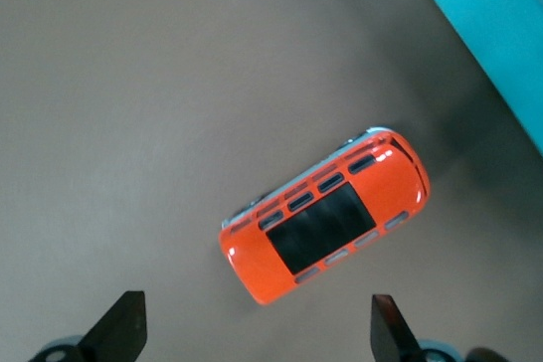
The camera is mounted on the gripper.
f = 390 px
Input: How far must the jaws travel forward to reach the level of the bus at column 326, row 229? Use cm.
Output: That'd be 3.6cm.
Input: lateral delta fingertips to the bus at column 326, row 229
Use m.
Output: Approximately 0.032m right.
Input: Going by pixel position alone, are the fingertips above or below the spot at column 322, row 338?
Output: In the photo, the fingertips are above the spot at column 322, row 338.
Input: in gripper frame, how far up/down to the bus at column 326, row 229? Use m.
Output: The gripper should go 0.021m up.
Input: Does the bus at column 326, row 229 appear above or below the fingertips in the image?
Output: The bus at column 326, row 229 appears above the fingertips in the image.
